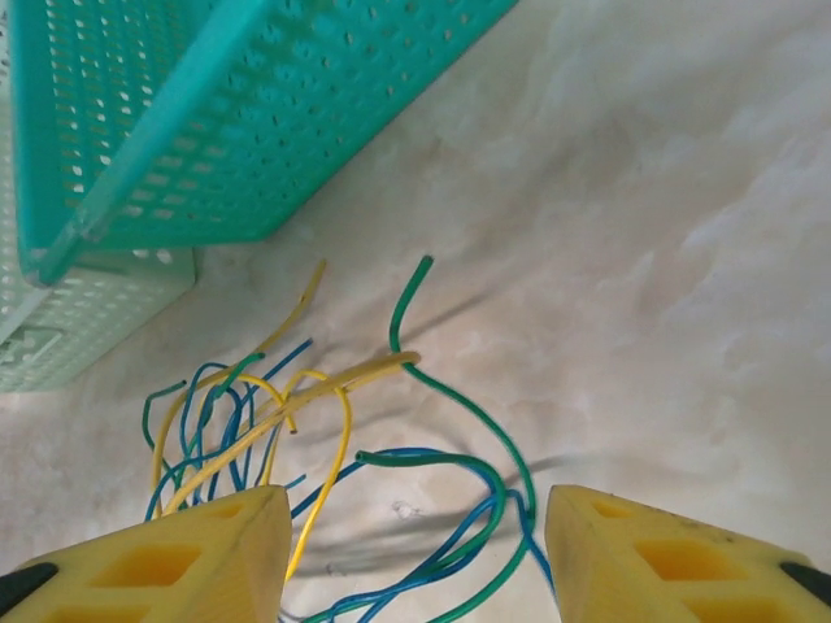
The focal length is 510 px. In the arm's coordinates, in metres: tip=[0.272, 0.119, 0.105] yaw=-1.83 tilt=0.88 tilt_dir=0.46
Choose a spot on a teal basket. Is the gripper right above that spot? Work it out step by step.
Teal basket: at (179, 122)
Going straight down, the gripper lands at: (598, 461)
Offset right in the picture ≈ -0.084 m
Offset up in the picture ≈ 0.104 m
Picture right, in the arm's axes = (cos(yaw), sin(yaw)) = (cos(-1.83), sin(-1.83)) = (-0.256, -0.967)
Picture up, in the arm's axes = (-sin(yaw), cos(yaw)) = (0.967, -0.256)
Move = offset right × picture right + offset up × picture up = -0.084 × (-0.256, -0.967) + 0.104 × (0.967, -0.256) = (0.122, 0.055) m
Target = tip + move = (0.272, 0.119) + (0.122, 0.055) = (0.394, 0.174) m
Distance to move = √(0.122² + 0.055²) = 0.134 m
Lined up (within 0.02 m)? 0.134 ≥ 0.02, so no
